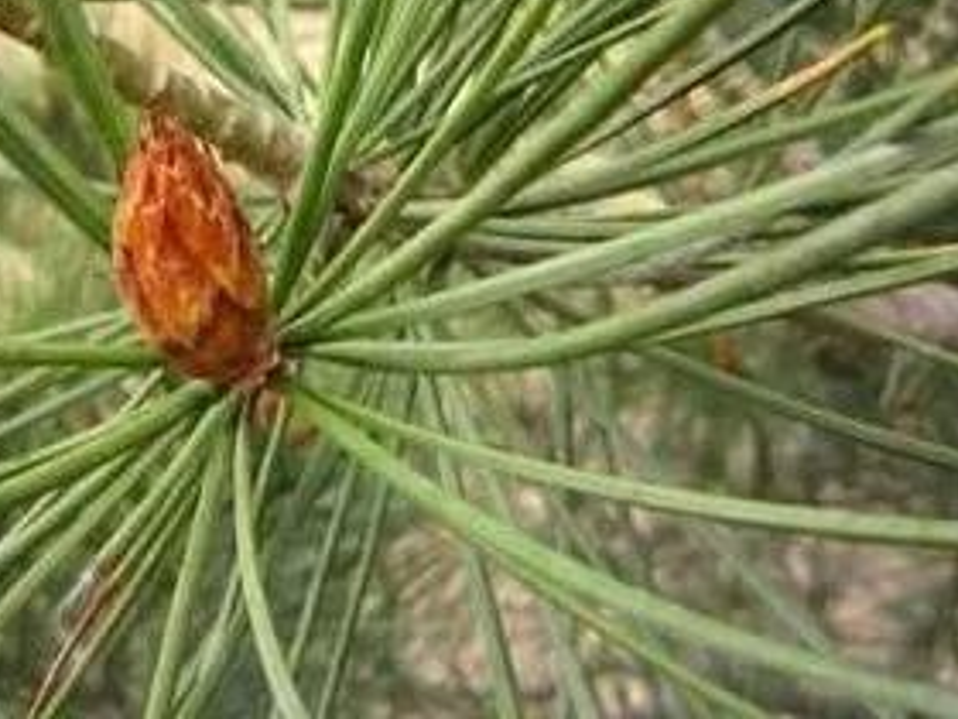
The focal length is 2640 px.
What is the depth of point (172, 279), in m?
0.171
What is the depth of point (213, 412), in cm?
17.7
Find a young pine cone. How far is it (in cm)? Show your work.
Position in the image: (189, 261)
Edge pixels: (141, 114), (234, 388)
Size in pixels = √((234 - 141)² + (388 - 114)²) = 289 px
Actual size ≈ 1.9 cm
Depth = focal length × actual size / size in pixels = 2640 × 1.9 / 289 = 17.4 cm
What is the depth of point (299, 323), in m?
0.177
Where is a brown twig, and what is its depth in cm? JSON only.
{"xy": [128, 63], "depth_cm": 20.4}
